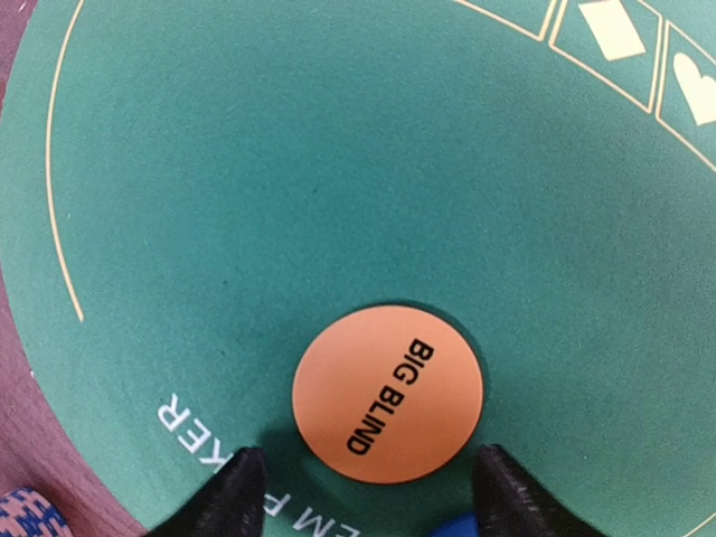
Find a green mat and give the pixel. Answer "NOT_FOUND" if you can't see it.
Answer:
(x=279, y=168)
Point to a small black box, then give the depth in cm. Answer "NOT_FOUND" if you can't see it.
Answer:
NOT_FOUND
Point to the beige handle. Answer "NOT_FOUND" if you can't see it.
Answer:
NOT_FOUND
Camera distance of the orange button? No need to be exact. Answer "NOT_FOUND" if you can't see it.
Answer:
9 cm.
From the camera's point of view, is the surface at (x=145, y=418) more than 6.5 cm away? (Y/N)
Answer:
Y.
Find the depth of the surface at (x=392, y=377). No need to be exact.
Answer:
9 cm.
